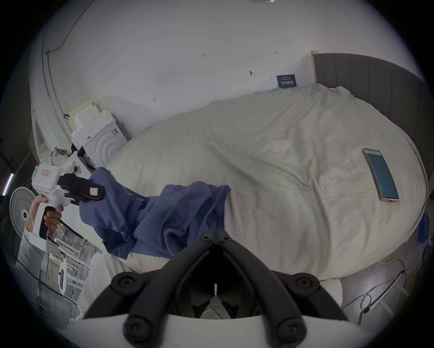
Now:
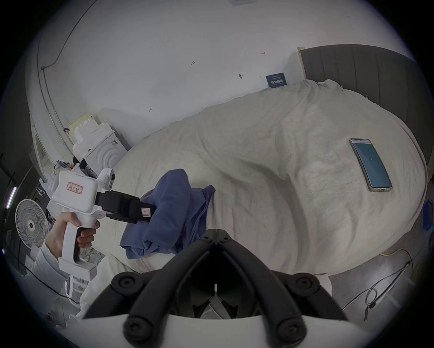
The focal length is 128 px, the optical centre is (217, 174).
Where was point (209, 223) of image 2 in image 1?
[228, 224]
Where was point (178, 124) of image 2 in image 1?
[184, 117]
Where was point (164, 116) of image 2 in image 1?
[169, 108]
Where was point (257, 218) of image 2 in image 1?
[281, 222]
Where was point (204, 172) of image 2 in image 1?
[218, 169]
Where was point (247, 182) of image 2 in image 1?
[268, 183]
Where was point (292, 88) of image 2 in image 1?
[304, 90]
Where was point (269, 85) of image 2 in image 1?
[279, 85]
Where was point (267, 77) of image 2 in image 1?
[278, 76]
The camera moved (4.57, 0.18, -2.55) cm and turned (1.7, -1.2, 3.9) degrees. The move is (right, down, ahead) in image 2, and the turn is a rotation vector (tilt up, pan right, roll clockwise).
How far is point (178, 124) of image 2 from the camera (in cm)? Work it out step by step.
Match in image 1: (184, 117)
Lens distortion: too large to triangulate
Depth by eye ≈ 97.2 cm
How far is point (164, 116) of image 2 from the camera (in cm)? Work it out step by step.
Match in image 1: (169, 108)
Lens distortion: too large to triangulate
Depth by eye ≈ 121.5 cm
